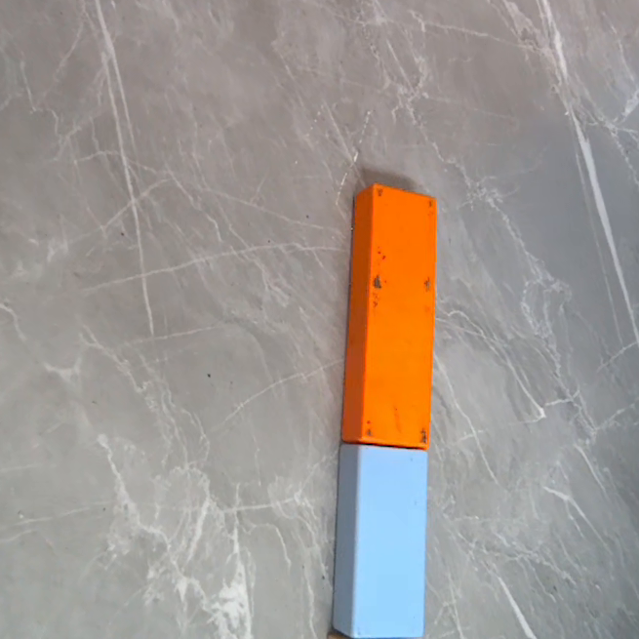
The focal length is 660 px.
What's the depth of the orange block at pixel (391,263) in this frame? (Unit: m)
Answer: 0.238
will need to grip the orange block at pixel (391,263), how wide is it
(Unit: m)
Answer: 0.032
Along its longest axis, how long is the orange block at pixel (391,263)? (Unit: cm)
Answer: 8.8
